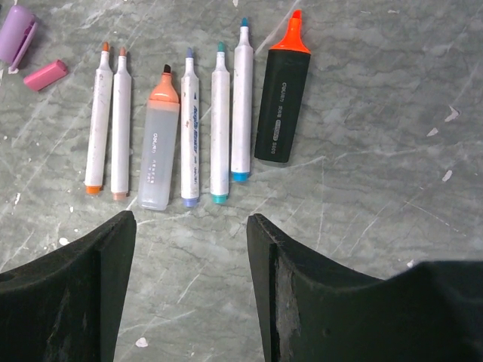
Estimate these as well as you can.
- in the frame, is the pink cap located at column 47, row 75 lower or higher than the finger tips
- The pink cap located at column 47, row 75 is higher in the frame.
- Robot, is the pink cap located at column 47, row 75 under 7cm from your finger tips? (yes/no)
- No
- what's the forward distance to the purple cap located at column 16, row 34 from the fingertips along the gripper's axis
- Ignoring sideways offset, the purple cap located at column 16, row 34 is ahead of the fingertips along the gripper's pointing direction by 6in.
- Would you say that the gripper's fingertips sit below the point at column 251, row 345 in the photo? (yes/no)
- No.
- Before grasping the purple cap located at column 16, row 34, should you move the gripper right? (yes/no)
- No
